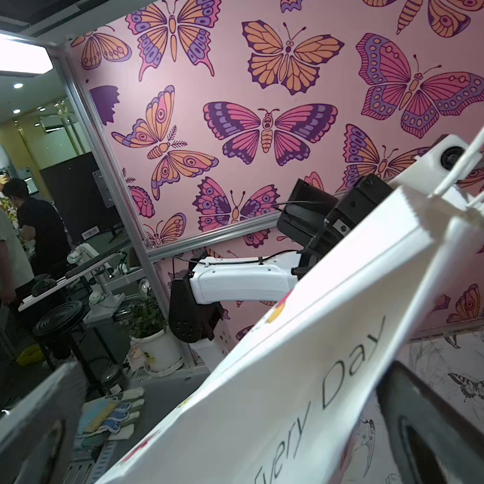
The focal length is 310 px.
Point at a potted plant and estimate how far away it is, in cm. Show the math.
Location: (150, 333)
Edges: (135, 304), (170, 371)
Size in pixels = √((170 - 135)² + (371 - 304)²) = 76 px
Real size ≈ 23.3 cm
Distance = focal length × real size / size in pixels = 310 × 23.3 / 76 = 95.0 cm
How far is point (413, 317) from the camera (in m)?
0.080
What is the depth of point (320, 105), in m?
0.720
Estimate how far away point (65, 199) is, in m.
0.888
